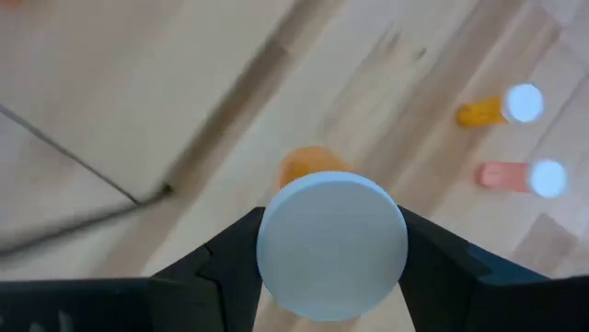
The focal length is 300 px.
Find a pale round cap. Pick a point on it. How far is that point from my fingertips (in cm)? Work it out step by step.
Where the fingertips would meet: at (324, 221), depth: about 11.0 cm
Pale round cap: at (547, 171), depth: about 20.6 cm
Ahead = object depth - fingertip depth = 20.6 - 11.0 = 9.6 cm
Right of the fingertips: about 16.5 cm
Down from the fingertips: about -1.7 cm
Straight-line distance = sqrt(ahead^2 + right^2 + down^2) = sqrt(9.6^2 + 16.5^2 + (-1.7)^2) = 19.2 cm
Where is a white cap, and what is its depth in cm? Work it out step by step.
Location: (332, 236)
Edge pixels: (257, 246), (407, 246)
Apparent size = 407 - 257 = 150 px
Real size: about 4.4 cm
Distance from the camera = focal length * real size / apparent size = 300 * 4.4 / 150 = 8.8 cm
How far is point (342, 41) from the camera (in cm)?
25.1
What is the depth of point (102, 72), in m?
0.19
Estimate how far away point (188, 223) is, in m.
0.24
